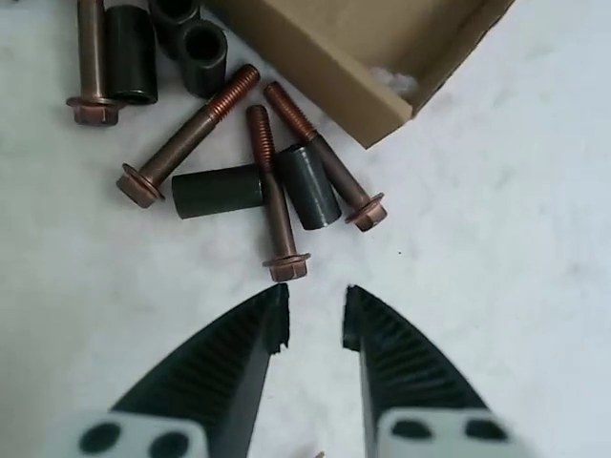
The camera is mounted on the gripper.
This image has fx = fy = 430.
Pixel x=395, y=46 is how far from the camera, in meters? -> About 0.194m.
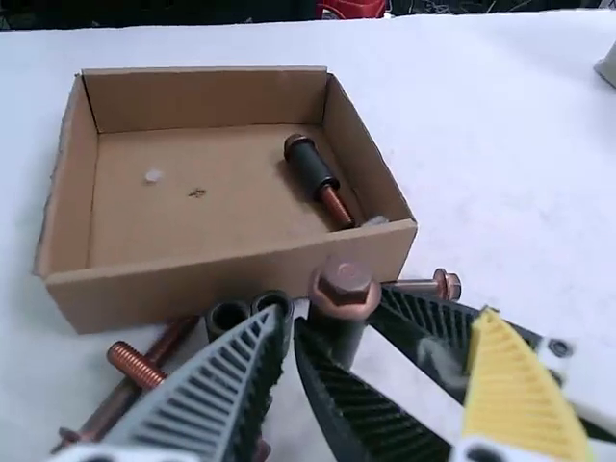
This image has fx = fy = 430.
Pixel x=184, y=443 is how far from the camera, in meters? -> About 0.079m.
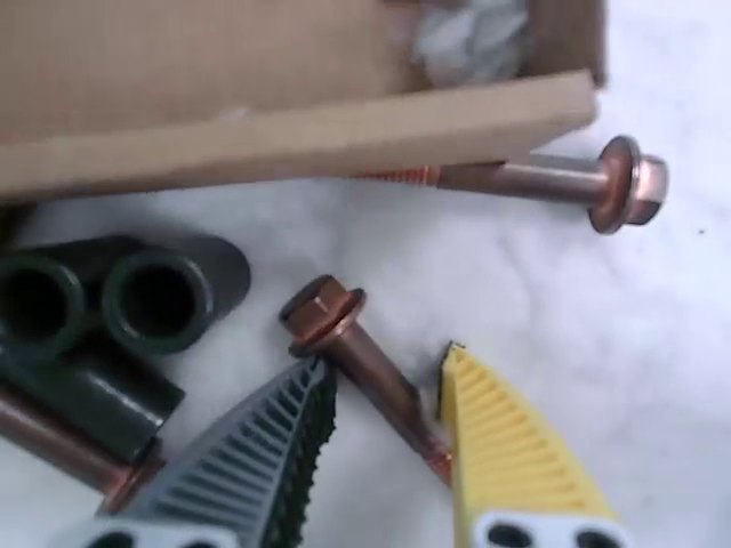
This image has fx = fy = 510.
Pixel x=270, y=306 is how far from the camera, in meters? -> About 0.124m.
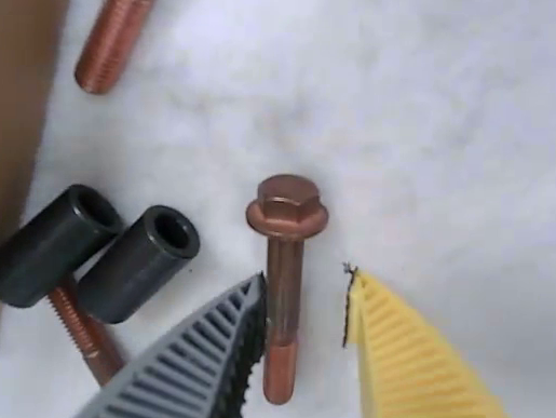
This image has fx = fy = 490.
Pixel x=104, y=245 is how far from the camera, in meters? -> About 0.138m.
